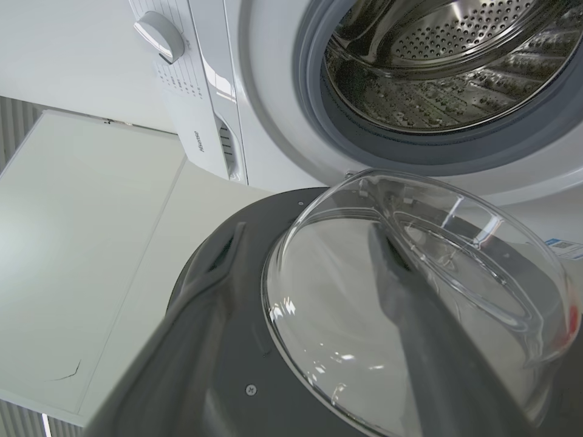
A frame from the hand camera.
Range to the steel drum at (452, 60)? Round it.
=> Roughly 0.63 m.
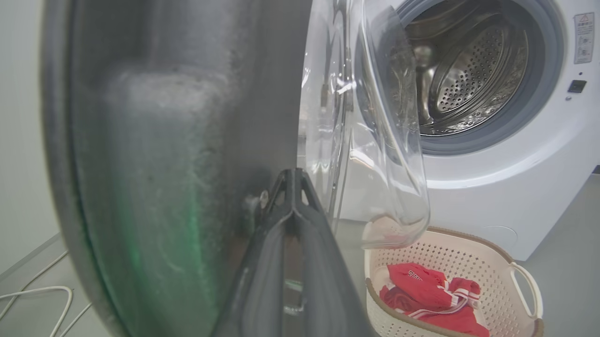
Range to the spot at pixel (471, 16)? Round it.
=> Roughly 0.65 m.
